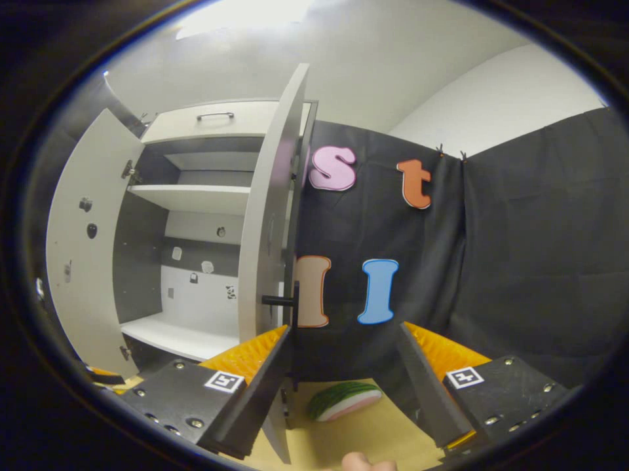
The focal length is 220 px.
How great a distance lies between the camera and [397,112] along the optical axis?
1.603 metres

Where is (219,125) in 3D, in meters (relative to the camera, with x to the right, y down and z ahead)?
(-0.255, -0.317, 0.437)

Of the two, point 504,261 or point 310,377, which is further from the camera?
point 310,377

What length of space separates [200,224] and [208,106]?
45.3 cm

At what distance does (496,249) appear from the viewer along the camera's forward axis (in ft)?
1.925

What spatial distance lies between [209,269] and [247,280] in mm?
612

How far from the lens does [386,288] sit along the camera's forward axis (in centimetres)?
74.9

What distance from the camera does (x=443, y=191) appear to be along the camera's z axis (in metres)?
0.819

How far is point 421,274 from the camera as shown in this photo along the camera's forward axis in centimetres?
75.6

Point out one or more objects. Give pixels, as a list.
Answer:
- white room wall (498, 104)
- wooden tabletop (373, 436)
- watermelon-slice toy (342, 400)
- black cloth wall (538, 261)

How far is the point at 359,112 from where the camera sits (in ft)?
5.576

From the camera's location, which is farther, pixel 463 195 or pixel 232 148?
pixel 463 195

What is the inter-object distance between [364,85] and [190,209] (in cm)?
169.7

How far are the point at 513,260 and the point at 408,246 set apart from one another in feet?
1.431

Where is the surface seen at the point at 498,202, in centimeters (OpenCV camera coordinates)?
(74.4, -16.4, 60.7)

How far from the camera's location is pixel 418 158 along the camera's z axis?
86.8 cm

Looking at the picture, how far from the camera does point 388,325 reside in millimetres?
731

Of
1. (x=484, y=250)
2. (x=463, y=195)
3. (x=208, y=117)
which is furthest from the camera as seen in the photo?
(x=463, y=195)
